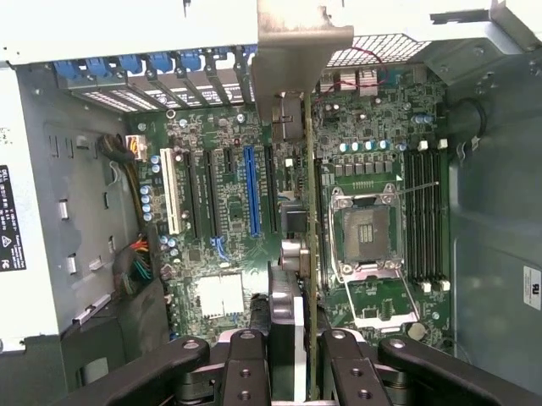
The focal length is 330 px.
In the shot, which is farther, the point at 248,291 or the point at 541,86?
the point at 248,291

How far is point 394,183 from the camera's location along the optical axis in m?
0.35

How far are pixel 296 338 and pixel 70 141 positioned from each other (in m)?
0.22

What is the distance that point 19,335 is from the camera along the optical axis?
20.7cm

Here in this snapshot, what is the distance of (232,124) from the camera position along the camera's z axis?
13.35 inches

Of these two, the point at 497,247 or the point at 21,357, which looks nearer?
the point at 21,357

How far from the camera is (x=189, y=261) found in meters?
0.35

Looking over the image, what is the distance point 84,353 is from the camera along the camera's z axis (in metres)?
0.22

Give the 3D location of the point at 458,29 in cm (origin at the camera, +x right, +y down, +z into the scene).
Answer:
(11.7, -11.0, 20.4)

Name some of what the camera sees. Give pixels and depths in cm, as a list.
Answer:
- motherboard [221,212]: 34.8 cm
- open case [491,254]: 29.1 cm
- gpu [293,111]: 12.4 cm

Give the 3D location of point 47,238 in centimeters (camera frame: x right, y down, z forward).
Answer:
(-13.9, 1.9, 20.5)

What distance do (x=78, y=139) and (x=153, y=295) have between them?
0.496ft

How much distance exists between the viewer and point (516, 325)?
0.27m

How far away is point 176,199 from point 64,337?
0.16 meters

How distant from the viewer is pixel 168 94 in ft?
0.90

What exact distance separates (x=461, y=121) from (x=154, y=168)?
0.30 meters

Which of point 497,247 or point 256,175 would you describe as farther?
point 256,175

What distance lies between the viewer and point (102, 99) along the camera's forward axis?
264mm
